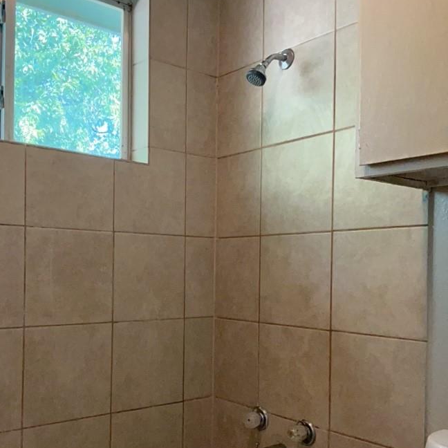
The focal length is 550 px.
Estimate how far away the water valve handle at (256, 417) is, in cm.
192.5
